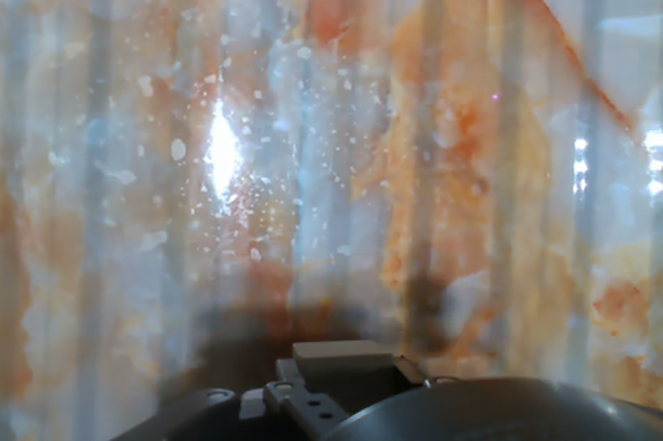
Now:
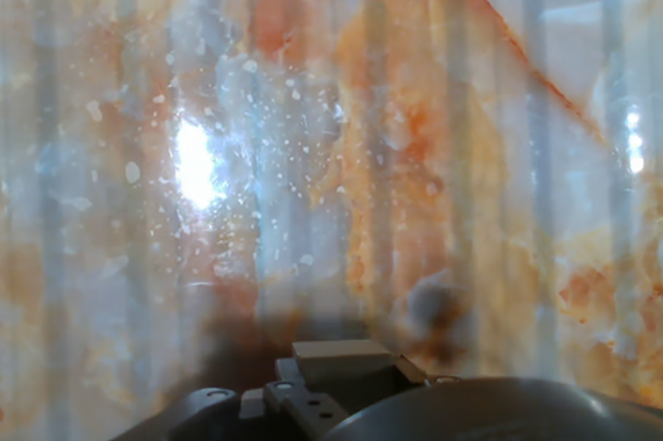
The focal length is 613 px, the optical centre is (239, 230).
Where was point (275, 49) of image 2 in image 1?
[330, 37]
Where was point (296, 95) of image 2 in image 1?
[348, 85]
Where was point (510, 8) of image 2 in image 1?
[569, 15]
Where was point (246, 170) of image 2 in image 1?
[291, 156]
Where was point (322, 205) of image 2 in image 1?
[364, 197]
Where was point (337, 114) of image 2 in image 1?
[387, 107]
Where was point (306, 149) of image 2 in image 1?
[353, 140]
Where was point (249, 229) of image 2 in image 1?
[289, 216]
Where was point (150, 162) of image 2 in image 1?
[196, 140]
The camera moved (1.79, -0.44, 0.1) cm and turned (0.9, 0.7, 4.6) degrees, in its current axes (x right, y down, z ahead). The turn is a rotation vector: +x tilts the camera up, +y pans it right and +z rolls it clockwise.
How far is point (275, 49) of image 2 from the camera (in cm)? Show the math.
Match in image 1: (330, 37)
Lens distortion: small
With the camera's turn undone = (330, 37) rotated by (-0.9, -0.7, -4.6) degrees = (307, 41)
Disparity in x = 307 - 275 = 32 px
Pixels from centre = 307 - 239 = 68 px
Depth = (focal length * move right - pixels from centre * move ahead) / disparity = (613 * 1.79 - 68 * 0.1) / 32 = (1097.27 - 6.8) / 32 = 1090.47 / 32 = 34.1 cm
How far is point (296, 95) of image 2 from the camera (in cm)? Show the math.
Match in image 1: (348, 85)
Lens distortion: small
With the camera's turn undone = (348, 85) rotated by (-0.9, -0.7, -4.6) degrees = (328, 87)
Disparity in x = 328 - 296 = 32 px
Pixels from centre = 328 - 239 = 89 px
Depth = (focal length * move right - pixels from centre * move ahead) / disparity = (613 * 1.79 - 89 * 0.1) / 32 = (1097.27 - 8.9) / 32 = 1088.37 / 32 = 34.0 cm
